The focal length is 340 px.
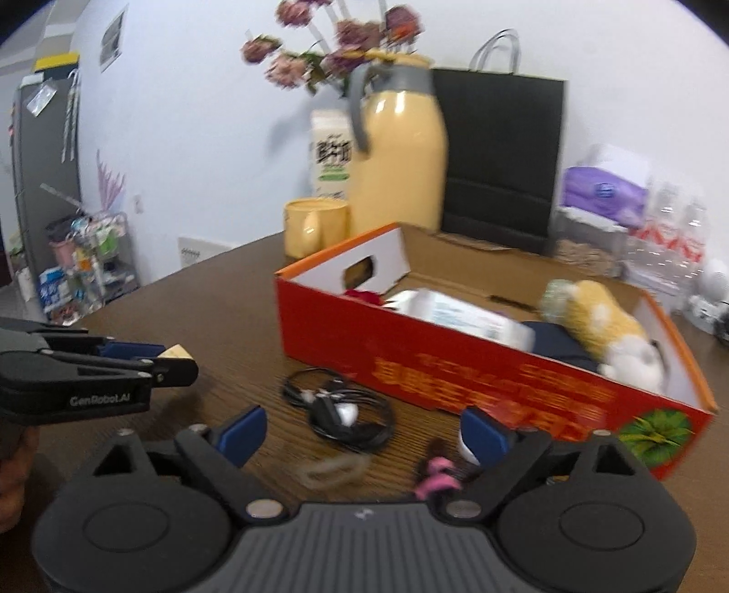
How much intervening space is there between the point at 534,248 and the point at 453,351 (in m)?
0.39

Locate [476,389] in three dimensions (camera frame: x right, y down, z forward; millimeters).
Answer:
(68, 37, 198)

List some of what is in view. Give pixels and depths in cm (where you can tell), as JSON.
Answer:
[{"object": "white earbud case", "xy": [346, 413], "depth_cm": 20.8}, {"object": "pink hair tie", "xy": [437, 480]}, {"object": "yellow block", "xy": [177, 352]}, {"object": "packet", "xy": [460, 315], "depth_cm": 20.5}, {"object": "plush toy", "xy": [606, 324], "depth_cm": 23.5}, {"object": "red box", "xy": [479, 379], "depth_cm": 19.3}]

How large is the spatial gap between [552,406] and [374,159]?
1.212 ft

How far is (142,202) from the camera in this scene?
3.959ft

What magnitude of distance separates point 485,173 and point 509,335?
0.39 metres

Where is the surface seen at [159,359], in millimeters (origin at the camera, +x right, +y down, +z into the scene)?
(-122, 18, 174)

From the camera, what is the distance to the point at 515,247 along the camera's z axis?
19.51 inches

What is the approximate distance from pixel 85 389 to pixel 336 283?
0.756ft

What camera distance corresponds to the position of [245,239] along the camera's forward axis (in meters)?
0.97

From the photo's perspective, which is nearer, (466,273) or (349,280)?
(349,280)

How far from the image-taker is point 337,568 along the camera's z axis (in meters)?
0.04

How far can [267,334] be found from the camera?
305 millimetres

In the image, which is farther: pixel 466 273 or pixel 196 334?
pixel 466 273

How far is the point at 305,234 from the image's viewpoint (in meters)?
0.42

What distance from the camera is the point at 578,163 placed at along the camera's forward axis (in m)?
0.47

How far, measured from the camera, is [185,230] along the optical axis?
1.11 meters

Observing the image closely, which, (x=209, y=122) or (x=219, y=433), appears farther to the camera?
(x=209, y=122)
